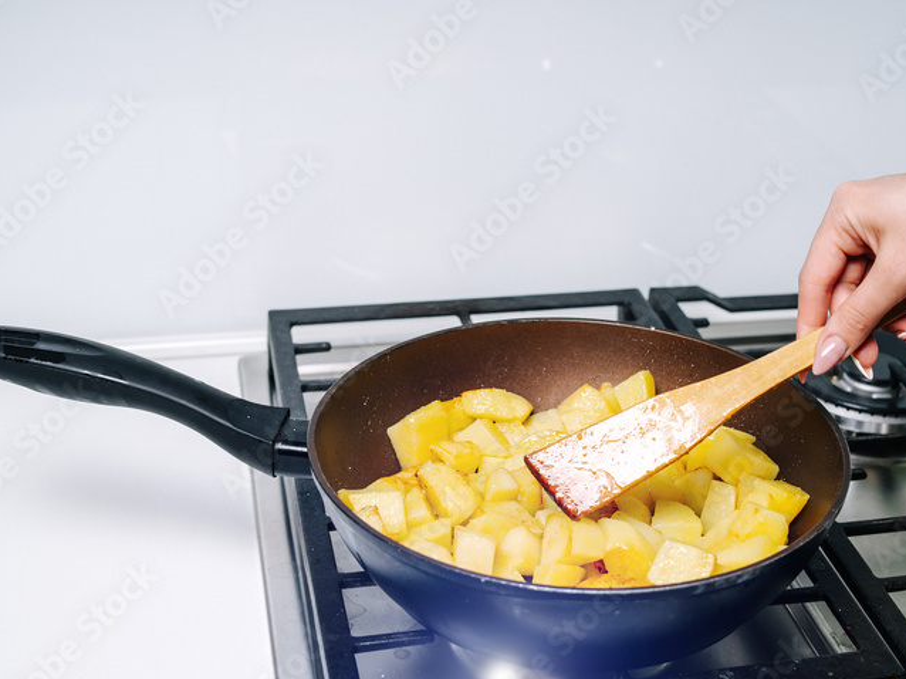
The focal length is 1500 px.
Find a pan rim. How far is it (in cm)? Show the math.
Pixel: (561, 588)
Edge pixels: (310, 456), (842, 503)
Span in the image = √((842 - 310)² + (503 - 456)²) = 534 px
Physical span ≈ 23.5 cm
Distance = focal length · physical span / span in the image = 1500 · 23.5 / 534 = 66.0 cm
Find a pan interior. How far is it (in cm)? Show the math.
Pixel: (548, 384)
Edge pixels: (335, 384), (830, 422)
Span in the image = √((830 - 335)² + (422 - 384)²) = 496 px
Physical span ≈ 28.6 cm
Distance = focal length · physical span / span in the image = 1500 · 28.6 / 496 = 86.5 cm
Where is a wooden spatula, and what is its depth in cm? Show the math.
Pixel: (656, 431)
Edge pixels: (548, 490), (821, 331)
Span in the image = √((821 - 548)² + (490 - 331)²) = 316 px
Physical span ≈ 16.5 cm
Distance = focal length · physical span / span in the image = 1500 · 16.5 / 316 = 78.3 cm
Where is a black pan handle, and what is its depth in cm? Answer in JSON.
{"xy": [138, 391], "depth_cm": 77.6}
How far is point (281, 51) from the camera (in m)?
0.985
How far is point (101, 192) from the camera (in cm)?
100.1
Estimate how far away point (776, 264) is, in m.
1.183
